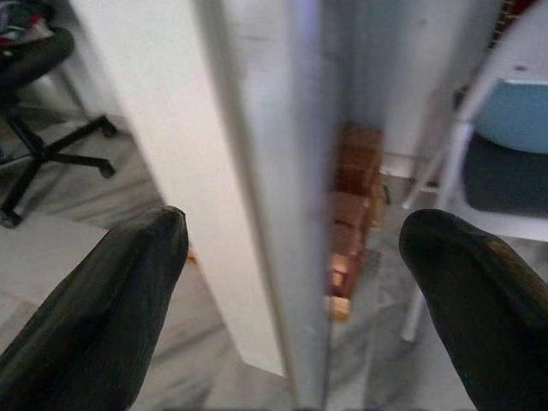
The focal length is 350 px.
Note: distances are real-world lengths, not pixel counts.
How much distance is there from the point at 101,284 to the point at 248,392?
789 mm

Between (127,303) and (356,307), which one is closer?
(127,303)

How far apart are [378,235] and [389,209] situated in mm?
108

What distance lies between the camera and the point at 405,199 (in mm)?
1058

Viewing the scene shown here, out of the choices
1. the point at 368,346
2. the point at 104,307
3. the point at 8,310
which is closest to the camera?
the point at 104,307

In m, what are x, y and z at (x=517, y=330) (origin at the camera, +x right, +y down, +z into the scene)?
(0.042, 0.022, 0.060)

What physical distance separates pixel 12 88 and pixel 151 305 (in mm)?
1179

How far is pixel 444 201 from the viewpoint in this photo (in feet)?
1.84

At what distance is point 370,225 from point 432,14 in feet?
1.79

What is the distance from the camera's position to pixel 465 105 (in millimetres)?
475

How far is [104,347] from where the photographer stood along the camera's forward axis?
60mm

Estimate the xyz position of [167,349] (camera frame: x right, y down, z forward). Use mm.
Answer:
(-261, 345, 830)

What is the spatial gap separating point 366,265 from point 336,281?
0.16 meters

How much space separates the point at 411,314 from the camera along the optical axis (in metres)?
0.74

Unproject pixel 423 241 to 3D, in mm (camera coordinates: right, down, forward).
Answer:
(38, 9, 90)

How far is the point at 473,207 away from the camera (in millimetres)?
522

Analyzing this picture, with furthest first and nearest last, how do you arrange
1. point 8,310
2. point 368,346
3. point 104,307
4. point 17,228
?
point 17,228, point 8,310, point 368,346, point 104,307

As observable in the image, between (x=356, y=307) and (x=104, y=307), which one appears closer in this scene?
(x=104, y=307)

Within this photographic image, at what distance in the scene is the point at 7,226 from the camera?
3.783 feet

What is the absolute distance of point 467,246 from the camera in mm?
75

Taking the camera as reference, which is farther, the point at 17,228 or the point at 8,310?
the point at 17,228

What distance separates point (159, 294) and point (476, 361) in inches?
2.80

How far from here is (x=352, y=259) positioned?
0.80 meters
